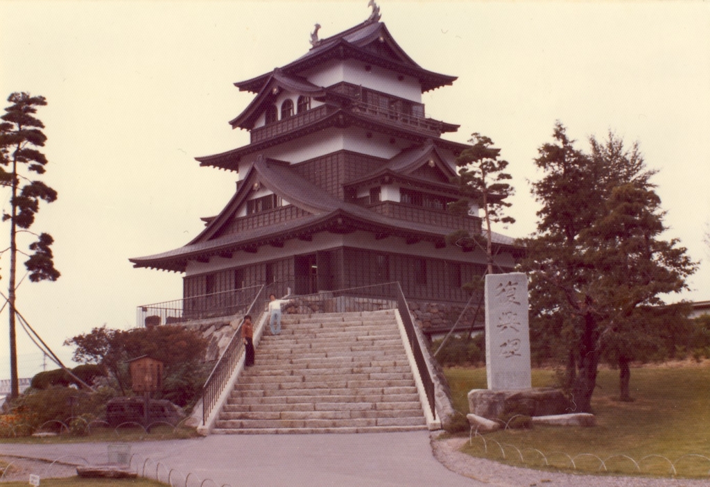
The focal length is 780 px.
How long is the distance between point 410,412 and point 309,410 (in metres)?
2.59

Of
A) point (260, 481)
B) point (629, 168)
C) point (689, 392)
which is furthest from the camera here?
point (629, 168)

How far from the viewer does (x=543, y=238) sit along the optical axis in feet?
71.8

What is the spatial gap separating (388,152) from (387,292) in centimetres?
908

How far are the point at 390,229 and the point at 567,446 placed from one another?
19.0 m

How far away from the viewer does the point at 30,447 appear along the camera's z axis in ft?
58.0

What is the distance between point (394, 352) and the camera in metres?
22.0

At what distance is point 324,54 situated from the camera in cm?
4059

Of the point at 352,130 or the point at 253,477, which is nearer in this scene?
the point at 253,477

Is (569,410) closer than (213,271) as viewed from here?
Yes

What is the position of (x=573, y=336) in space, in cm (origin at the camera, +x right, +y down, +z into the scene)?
(567, 240, 2023)

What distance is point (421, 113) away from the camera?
43.3 metres

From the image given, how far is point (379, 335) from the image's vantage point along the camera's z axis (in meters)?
23.6

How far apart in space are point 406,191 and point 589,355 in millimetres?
19358

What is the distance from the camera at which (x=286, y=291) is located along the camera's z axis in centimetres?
3384

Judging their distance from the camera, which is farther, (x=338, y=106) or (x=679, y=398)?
(x=338, y=106)

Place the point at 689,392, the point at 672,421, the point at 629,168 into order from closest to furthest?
the point at 672,421, the point at 689,392, the point at 629,168

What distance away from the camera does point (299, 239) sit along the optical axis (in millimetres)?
34281

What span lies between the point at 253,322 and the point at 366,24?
24151mm

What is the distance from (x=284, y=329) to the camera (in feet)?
84.0

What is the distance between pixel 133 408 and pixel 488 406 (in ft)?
33.2

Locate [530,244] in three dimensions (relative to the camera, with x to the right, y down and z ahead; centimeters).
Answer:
(500, 3, 2231)

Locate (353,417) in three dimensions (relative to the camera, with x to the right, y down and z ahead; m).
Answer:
(-0.04, 4.15, 18.58)
